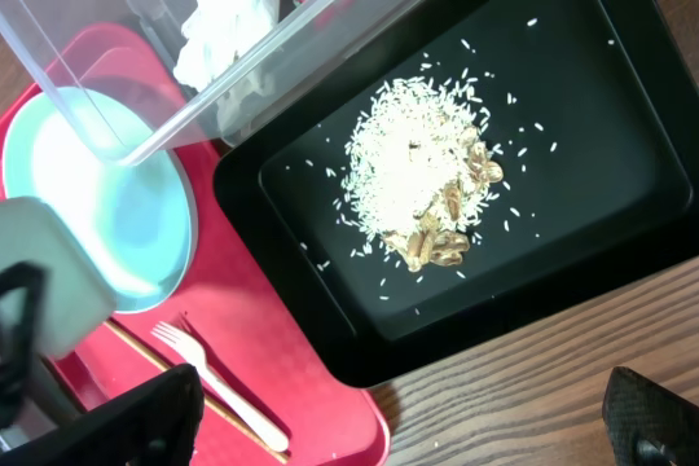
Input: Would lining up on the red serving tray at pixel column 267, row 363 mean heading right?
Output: Nope.
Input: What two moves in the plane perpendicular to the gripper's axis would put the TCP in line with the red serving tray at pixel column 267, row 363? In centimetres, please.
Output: Left: 11.8 cm, then down: 18.2 cm.
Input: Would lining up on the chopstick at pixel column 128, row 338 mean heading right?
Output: Nope.
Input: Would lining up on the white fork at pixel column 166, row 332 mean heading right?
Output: Nope.
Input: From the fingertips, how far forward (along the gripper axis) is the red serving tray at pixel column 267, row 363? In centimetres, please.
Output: About 21.0 cm.
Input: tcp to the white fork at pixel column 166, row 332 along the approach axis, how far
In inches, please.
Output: About 9.0 in.
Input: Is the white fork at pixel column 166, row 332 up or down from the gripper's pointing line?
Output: Down.
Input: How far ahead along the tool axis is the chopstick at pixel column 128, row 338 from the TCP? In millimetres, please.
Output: About 239 mm.
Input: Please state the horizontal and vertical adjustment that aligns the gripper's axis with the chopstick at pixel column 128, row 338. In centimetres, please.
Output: Left: 25.7 cm, then down: 18.1 cm.
